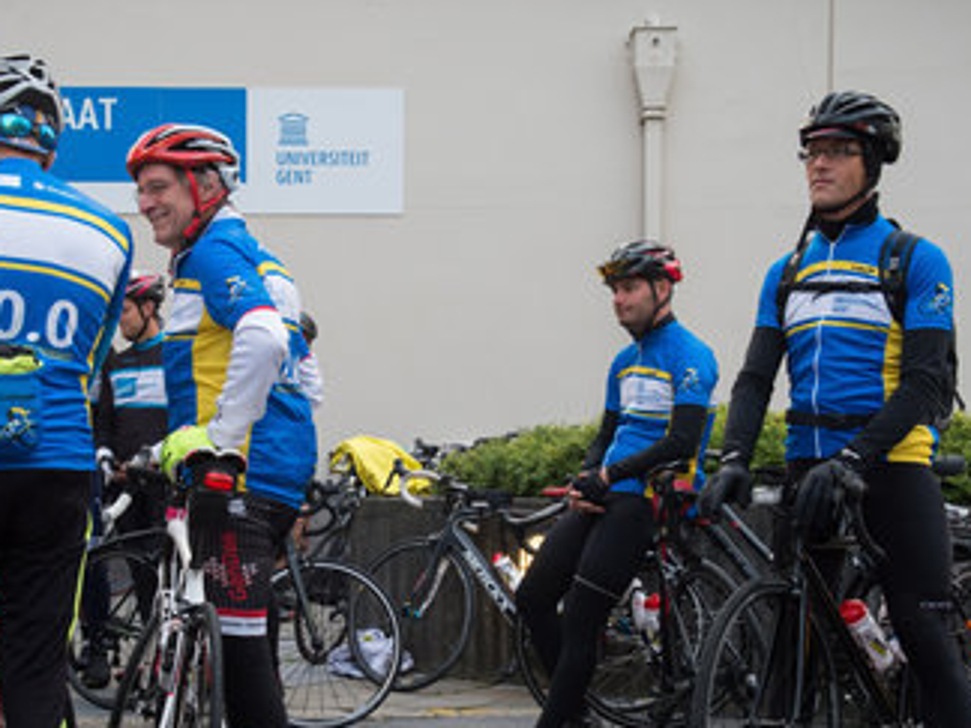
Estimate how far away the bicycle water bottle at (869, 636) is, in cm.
469.9
